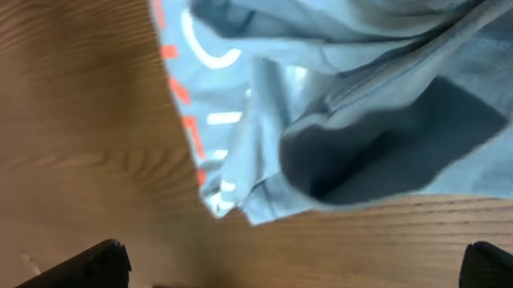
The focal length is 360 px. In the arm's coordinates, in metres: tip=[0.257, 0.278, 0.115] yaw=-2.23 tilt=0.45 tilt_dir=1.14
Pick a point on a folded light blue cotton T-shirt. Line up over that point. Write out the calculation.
Folded light blue cotton T-shirt: at (463, 31)
Where the gripper would land: (376, 121)
Offset right in the image ≈ 0.028 m
Offset up in the image ≈ 0.046 m
Image right, in the arm's axes = (cos(yaw), sin(yaw)) = (cos(-2.23), sin(-2.23)) = (-0.612, -0.790)
Image up, in the arm's axes = (-sin(yaw), cos(yaw)) = (0.790, -0.612)
Move = offset right · image right + offset up · image up = 0.028 · (-0.612, -0.790) + 0.046 · (0.790, -0.612) = (0.019, -0.050) m
New position = tip + move = (0.257, 0.278) + (0.019, -0.050) = (0.276, 0.228) m
Length of the move = √(0.019² + (-0.050)²) = 0.053 m
Lined up to begin with (within 0.02 m)? 0.053 ≥ 0.02, so no
